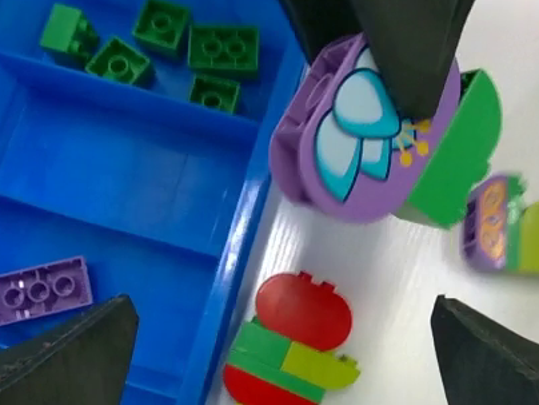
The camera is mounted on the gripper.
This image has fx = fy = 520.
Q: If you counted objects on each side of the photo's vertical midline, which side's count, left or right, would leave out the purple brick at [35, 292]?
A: right
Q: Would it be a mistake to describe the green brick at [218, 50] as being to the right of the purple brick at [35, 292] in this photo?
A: no
